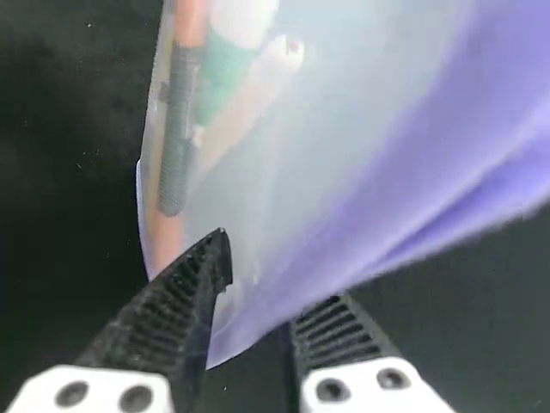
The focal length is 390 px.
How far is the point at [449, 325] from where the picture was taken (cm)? The point at [449, 325] sits about 31.3 cm away.
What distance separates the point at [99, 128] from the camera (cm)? The camera is 22.8 cm from the point at [99, 128].
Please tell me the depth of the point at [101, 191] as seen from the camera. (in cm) About 22.7 cm from the camera.
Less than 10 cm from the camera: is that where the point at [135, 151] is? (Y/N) N
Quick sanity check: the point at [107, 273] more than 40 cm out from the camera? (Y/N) N
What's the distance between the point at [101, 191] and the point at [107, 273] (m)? Approximately 0.047 m.
